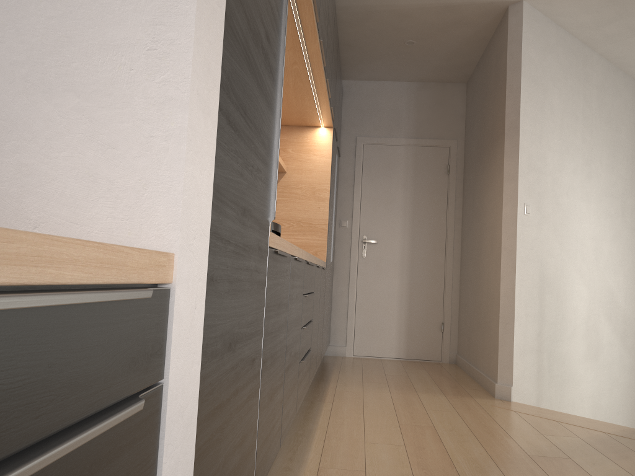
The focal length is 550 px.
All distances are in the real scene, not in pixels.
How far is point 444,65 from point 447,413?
10.4 feet

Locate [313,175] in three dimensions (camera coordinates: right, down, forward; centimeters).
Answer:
(-3, -47, 415)

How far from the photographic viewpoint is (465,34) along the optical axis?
14.2 ft

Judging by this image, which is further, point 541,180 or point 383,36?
point 383,36

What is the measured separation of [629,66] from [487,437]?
12.2 feet

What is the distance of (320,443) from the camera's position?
7.97 feet

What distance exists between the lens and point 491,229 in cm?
404

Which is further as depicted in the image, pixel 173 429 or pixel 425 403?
pixel 425 403

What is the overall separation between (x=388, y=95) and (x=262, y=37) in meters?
4.31

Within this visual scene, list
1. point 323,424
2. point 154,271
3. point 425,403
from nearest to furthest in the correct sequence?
point 154,271
point 323,424
point 425,403

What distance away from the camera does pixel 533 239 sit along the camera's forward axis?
3784 mm

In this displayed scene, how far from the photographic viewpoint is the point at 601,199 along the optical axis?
4.51 m

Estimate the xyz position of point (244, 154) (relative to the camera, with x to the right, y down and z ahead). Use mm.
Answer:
(-152, -176, 1149)

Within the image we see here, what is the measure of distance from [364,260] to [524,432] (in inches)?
106

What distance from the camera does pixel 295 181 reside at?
416cm

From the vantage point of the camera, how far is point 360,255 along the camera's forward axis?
530 centimetres

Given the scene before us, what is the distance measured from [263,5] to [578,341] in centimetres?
385

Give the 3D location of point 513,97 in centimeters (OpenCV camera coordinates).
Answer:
(134, -96, 375)

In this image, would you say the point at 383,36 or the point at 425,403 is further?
the point at 383,36

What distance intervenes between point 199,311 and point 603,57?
483 centimetres

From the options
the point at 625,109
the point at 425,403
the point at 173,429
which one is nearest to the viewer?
the point at 173,429

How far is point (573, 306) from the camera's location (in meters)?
4.15

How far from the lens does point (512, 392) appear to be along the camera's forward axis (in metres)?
3.57
